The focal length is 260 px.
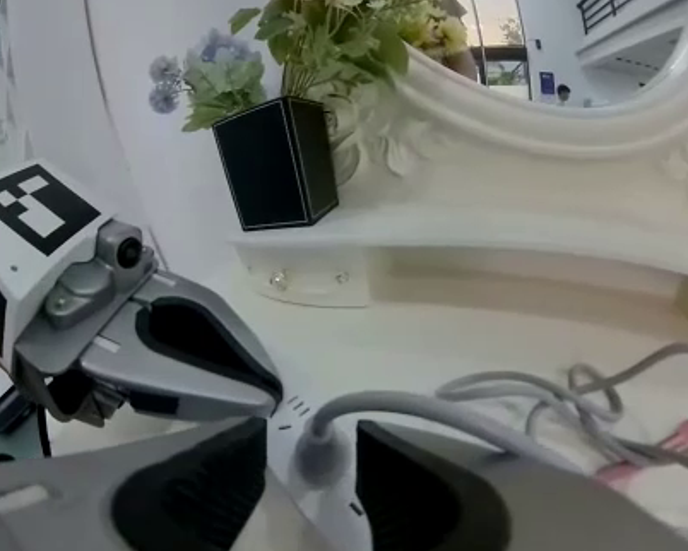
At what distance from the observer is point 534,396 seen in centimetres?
14.5

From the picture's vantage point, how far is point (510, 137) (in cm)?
22.5

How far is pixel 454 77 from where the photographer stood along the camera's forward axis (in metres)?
0.217

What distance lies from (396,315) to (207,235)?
0.510 m

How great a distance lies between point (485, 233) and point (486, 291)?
108 millimetres

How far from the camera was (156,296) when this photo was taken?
13.3 cm

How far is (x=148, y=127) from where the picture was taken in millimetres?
493

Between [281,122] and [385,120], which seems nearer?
[281,122]

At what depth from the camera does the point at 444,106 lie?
0.235m

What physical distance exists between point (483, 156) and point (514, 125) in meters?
0.045

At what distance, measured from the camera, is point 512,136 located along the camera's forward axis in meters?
0.223

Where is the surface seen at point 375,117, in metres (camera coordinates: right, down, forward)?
(0.040, -0.183, 0.278)

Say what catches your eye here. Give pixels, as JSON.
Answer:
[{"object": "grey plug", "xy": [319, 456]}, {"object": "white power strip", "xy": [343, 524]}]

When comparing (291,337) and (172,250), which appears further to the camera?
(172,250)

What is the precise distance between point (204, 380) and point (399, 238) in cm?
17.1

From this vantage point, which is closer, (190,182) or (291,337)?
(291,337)

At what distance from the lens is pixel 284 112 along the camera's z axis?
20.1cm

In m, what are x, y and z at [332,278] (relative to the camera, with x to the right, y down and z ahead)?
(-0.011, 0.003, 0.267)
